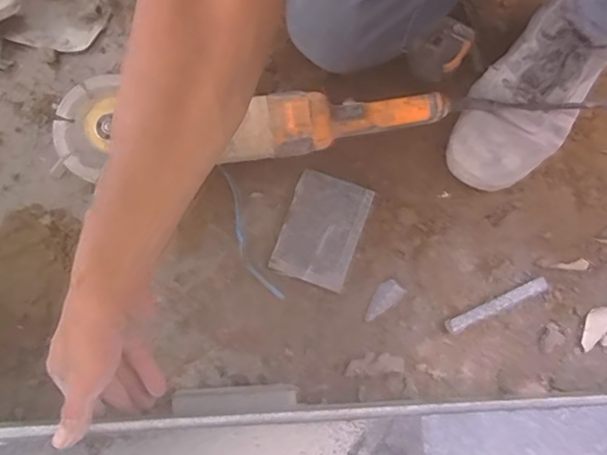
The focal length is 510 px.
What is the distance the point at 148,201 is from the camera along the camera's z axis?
38.2cm

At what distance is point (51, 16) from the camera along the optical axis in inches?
25.24

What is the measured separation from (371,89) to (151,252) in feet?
1.128

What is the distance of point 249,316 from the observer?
58.7cm

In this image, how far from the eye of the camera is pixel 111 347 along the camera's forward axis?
0.405 m

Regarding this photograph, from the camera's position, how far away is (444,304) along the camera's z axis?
1.835 feet

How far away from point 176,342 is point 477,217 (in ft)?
1.213

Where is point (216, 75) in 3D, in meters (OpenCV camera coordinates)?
(-0.057, -0.101, 0.345)

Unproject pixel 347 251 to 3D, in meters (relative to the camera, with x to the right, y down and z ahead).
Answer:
(0.049, 0.027, 0.573)

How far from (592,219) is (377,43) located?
322mm

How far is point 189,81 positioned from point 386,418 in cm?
31.2

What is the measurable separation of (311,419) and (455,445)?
123 millimetres

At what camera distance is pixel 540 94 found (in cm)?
53.6

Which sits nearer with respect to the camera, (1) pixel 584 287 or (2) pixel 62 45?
(1) pixel 584 287

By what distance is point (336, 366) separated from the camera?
1.884 feet

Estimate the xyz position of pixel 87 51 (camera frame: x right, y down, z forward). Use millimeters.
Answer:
(-256, -209, 622)

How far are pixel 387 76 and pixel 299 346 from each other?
1.095 ft

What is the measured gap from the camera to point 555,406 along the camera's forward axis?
0.438 meters

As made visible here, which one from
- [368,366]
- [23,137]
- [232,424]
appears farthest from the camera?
[23,137]

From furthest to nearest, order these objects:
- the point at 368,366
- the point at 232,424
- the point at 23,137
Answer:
1. the point at 23,137
2. the point at 368,366
3. the point at 232,424

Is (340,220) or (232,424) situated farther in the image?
(340,220)

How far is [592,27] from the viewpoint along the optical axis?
430 mm
